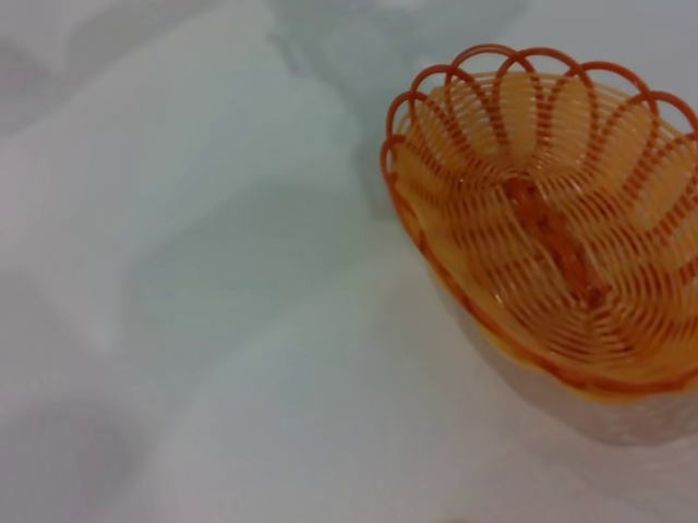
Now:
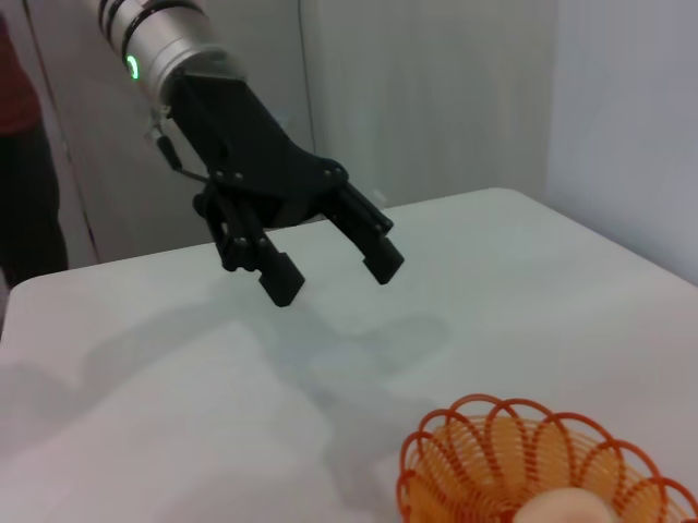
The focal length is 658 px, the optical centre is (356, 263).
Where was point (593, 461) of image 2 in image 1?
[621, 119]
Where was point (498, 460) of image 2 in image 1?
[506, 125]
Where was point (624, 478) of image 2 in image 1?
[656, 137]
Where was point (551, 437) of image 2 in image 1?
[572, 94]
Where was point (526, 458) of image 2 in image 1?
[539, 120]
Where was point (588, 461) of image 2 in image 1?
[614, 119]
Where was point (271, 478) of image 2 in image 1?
[246, 156]
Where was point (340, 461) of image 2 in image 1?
[324, 137]
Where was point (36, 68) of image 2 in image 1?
out of view
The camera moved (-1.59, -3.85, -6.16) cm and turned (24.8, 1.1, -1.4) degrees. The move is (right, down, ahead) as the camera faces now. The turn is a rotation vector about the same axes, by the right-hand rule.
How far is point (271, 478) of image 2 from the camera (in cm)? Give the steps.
Match in image 1: (246, 156)
Lens distortion: small
With the camera's turn undone = (246, 156) rotated by (-24.8, -1.1, 1.4) degrees = (229, 443)
Shift in x = 229 - 271 = -42 px
Pixels from centre = 229 - 356 = -127 px
Depth = (focal length × move right - pixels from centre × move ahead) / shift = (658 × (-1.59) - (-127) × (-6.16)) / (-42) = (-1046.22 - 782.32) / (-42) = -1828.54 / (-42) = 43.5 cm
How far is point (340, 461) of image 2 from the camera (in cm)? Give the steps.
Match in image 1: (324, 137)
Lens distortion: small
With the camera's turn undone = (324, 137) rotated by (-24.8, -1.1, 1.4) degrees = (310, 426)
Shift in y = 426 - 461 = -35 px
Pixels from centre = 426 - 263 = 163 px
Depth = (focal length × move down - pixels from centre × move ahead) / shift = (658 × (-3.85) - 163 × (-6.16)) / (-35) = (-2533.3 - (-1004.08)) / (-35) = -1529.22 / (-35) = 43.7 cm
